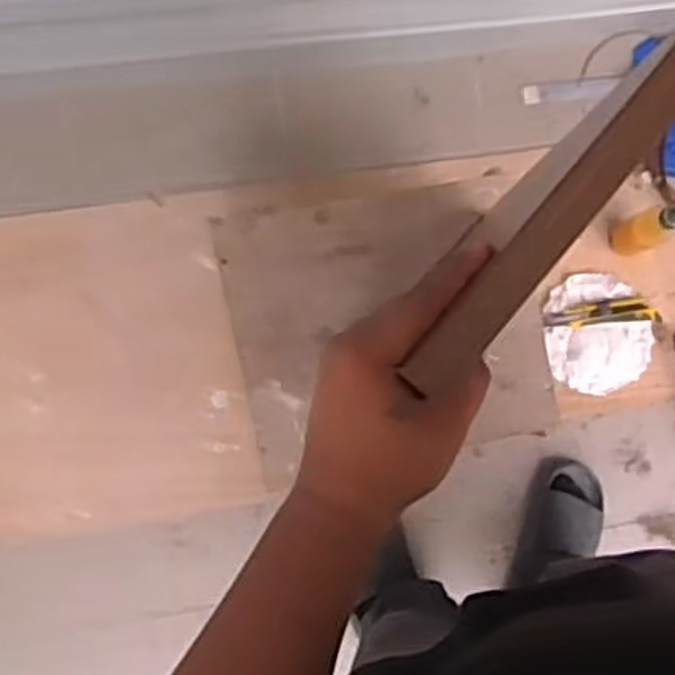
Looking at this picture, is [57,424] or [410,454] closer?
[410,454]

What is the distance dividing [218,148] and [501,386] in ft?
1.914

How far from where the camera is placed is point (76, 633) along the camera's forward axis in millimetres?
1269

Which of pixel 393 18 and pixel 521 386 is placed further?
pixel 393 18

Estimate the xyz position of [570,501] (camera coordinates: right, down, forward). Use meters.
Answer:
(0.335, 0.236, 1.283)

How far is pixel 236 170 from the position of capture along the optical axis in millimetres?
1360

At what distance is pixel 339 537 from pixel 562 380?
954mm

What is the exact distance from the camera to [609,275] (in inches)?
52.53

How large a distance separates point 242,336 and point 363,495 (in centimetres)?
61.9

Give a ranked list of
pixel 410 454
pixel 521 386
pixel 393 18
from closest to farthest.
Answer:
1. pixel 410 454
2. pixel 521 386
3. pixel 393 18

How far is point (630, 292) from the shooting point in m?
1.327

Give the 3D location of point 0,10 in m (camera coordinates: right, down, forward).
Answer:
(-0.408, -0.400, 1.197)

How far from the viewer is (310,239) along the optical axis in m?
1.016

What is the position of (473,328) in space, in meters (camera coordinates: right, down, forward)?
(0.062, -0.004, 0.414)

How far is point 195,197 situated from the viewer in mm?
1339

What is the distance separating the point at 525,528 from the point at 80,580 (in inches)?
24.45

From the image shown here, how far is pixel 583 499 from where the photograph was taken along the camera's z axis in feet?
4.220

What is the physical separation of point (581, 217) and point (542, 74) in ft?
3.356

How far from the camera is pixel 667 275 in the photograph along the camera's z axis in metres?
1.338

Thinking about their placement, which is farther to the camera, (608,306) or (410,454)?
(608,306)

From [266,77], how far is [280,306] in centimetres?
42.0

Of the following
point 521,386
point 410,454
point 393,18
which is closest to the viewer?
point 410,454

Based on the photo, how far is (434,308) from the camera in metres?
0.414
